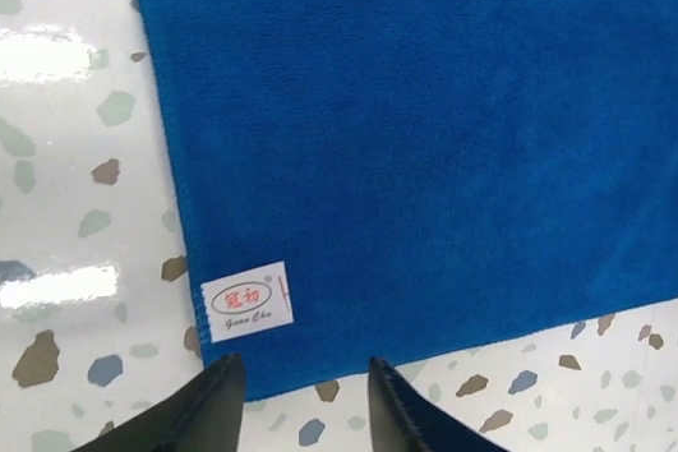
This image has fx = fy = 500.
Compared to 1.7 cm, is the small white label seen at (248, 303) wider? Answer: yep
